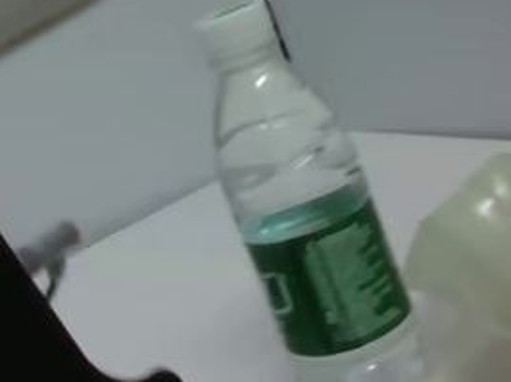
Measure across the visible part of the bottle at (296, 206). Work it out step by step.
Real span ~ 5.8 cm
Opposite edges: (241, 228), (366, 180)
Apparent span = sqrt((366 - 241)**2 + (228 - 180)**2) = 134 px
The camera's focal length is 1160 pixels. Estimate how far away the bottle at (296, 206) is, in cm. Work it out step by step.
Depth = focal length * real span / apparent span = 1160 * 5.8 / 134 = 50.2 cm
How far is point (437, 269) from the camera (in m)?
0.495
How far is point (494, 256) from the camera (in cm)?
52.9
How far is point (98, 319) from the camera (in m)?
0.740
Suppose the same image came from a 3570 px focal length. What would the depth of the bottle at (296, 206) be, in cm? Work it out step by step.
Depth = focal length * real span / apparent span = 3570 * 5.8 / 134 = 154.5 cm
